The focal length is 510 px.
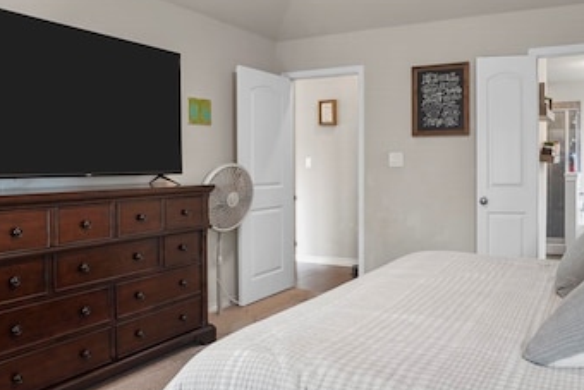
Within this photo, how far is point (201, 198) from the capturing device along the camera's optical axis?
337cm

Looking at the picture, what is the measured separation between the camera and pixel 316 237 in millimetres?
6164

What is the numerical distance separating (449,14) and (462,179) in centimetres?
134

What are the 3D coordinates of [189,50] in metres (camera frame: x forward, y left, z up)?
(3.97, 0.75, 1.10)

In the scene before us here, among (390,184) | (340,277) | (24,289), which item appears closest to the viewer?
(24,289)

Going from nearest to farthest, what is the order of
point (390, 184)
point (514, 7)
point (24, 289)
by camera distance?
point (24, 289) < point (514, 7) < point (390, 184)

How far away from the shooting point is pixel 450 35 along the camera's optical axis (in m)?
4.04

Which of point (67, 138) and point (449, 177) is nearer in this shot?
point (67, 138)

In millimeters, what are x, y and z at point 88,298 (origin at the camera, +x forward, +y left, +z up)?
(2743, 1002, -512)

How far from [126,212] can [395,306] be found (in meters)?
1.78

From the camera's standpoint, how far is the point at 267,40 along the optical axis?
475 centimetres

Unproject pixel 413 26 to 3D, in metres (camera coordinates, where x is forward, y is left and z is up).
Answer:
(4.20, -1.03, 1.42)

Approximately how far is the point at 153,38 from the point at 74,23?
0.60m

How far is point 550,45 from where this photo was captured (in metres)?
3.63

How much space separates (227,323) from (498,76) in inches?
108

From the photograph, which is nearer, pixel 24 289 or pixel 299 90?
pixel 24 289

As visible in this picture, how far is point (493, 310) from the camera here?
1.59 meters

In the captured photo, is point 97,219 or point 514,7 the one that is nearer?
point 97,219

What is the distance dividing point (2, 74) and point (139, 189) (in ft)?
2.77

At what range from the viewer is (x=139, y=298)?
3005 millimetres

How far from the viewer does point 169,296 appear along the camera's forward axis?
126 inches

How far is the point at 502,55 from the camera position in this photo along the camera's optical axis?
382 cm

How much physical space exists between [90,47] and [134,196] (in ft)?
2.83
